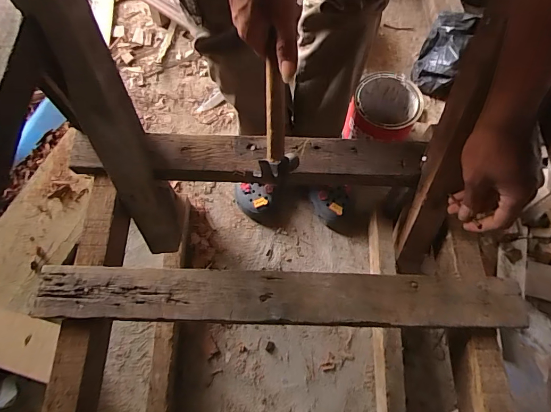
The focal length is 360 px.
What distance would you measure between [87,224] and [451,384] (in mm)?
717

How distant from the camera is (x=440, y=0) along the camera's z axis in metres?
1.043

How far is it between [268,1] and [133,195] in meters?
0.287

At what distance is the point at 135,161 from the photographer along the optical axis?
0.433 metres

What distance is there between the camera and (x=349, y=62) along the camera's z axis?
1.972 feet

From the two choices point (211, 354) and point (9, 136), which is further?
point (211, 354)

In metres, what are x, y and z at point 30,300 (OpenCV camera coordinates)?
(-0.519, 0.201, 0.755)

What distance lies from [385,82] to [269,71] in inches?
21.17

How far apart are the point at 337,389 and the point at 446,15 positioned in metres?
0.915

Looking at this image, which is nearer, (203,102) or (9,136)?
(9,136)

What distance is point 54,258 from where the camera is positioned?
773 millimetres

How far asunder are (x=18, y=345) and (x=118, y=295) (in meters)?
0.449

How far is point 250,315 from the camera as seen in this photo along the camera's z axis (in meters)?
0.408

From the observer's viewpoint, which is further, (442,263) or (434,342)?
(434,342)

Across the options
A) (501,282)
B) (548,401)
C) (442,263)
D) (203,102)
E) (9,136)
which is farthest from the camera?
(203,102)

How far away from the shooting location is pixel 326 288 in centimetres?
42.4

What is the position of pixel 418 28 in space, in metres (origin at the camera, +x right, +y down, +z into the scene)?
(0.428, -0.534, 1.069)

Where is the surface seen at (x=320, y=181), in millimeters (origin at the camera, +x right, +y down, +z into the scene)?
(108, -59, 847)

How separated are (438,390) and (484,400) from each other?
36.9 centimetres

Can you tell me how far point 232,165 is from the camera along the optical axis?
48.1cm

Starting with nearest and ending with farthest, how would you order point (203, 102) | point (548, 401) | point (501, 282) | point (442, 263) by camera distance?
point (501, 282), point (442, 263), point (548, 401), point (203, 102)

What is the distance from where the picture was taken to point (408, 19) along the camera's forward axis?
1097 millimetres

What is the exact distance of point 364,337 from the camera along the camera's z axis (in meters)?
0.748
